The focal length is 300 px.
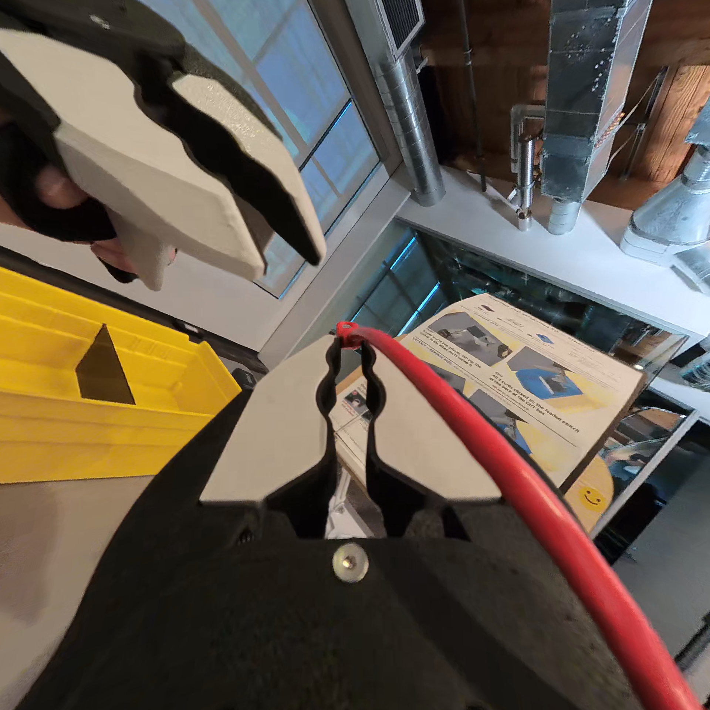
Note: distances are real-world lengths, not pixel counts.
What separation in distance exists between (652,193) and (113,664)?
3.665 meters

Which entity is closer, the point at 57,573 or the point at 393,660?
the point at 393,660

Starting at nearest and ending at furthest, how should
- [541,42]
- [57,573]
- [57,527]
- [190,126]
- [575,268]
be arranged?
[190,126], [57,573], [57,527], [541,42], [575,268]

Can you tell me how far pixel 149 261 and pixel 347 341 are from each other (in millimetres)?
77

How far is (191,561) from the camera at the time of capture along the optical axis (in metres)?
0.054

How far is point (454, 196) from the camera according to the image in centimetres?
326.7

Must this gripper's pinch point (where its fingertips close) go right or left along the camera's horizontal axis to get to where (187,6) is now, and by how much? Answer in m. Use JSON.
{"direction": "left", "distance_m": 1.088}

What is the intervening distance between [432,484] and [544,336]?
53.5 cm

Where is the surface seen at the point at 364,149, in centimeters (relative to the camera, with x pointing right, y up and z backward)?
(10.8, 227.8, -329.8)

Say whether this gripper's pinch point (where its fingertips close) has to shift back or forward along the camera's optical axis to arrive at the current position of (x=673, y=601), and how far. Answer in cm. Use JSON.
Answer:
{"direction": "forward", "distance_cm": 264.4}

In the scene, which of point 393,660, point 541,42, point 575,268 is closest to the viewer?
point 393,660

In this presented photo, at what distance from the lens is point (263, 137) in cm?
11.6

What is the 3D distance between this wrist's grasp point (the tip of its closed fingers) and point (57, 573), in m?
0.288

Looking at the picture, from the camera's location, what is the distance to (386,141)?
3.322 m

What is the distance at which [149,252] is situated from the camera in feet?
0.327

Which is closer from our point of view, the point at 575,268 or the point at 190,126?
the point at 190,126

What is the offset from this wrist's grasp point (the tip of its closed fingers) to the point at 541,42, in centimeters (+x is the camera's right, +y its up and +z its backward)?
(117.1, 195.0, -172.2)

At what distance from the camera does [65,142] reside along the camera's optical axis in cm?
7.2

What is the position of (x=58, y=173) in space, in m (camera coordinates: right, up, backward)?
(-0.091, 0.055, -0.091)

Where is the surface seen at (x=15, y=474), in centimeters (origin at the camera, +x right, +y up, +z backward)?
(-28.1, -9.9, -24.7)

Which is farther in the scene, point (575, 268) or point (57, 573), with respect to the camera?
point (575, 268)

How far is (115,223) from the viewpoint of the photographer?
0.105 m

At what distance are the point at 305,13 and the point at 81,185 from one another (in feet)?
11.377

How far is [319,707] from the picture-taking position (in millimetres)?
37

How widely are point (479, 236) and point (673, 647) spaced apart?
13.320 ft

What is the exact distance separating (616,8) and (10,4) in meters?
2.145

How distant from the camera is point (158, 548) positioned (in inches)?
2.20
